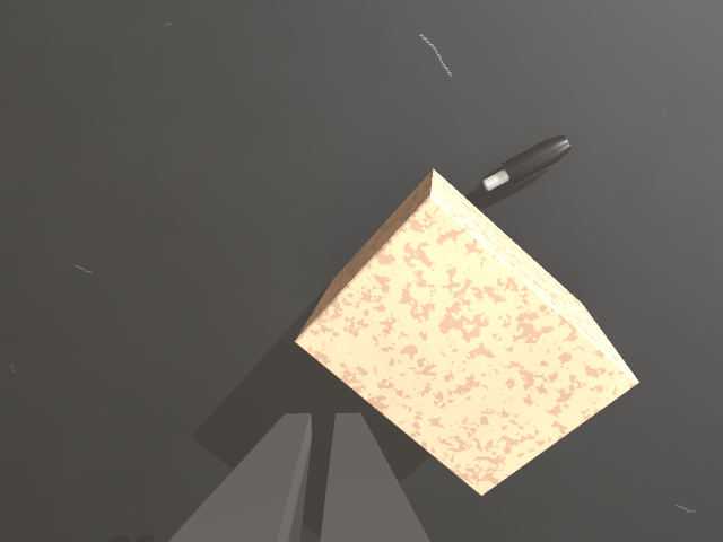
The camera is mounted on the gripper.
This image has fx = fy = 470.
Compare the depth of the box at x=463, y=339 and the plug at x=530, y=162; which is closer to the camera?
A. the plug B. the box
B.
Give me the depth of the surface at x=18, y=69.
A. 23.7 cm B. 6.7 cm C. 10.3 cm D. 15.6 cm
A.
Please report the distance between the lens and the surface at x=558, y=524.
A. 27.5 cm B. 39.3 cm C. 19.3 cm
A.
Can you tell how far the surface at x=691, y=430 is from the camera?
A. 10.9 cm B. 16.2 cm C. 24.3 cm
C.
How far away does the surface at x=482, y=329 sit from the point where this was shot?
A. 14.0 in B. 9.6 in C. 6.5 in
C.
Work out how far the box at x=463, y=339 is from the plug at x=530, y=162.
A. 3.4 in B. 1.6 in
A.
